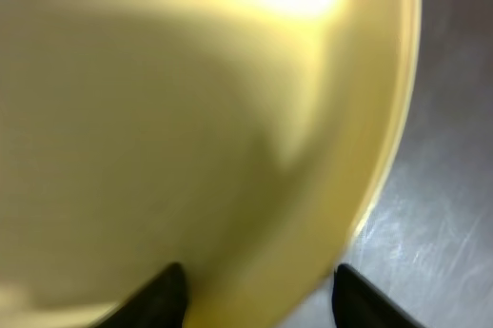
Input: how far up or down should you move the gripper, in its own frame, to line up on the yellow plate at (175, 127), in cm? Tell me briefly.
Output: Go 4.4 centimetres up.
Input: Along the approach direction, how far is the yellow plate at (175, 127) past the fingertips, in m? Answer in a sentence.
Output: Only counting the approach direction, the yellow plate at (175, 127) is forward of the fingertip plane by 0.015 metres.
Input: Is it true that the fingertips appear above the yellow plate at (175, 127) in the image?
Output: No.
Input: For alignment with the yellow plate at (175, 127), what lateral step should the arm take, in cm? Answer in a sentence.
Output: In the left-right direction, the yellow plate at (175, 127) is displaced from the claw by 2.2 centimetres left.
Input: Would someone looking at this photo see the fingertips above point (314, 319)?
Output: Yes.
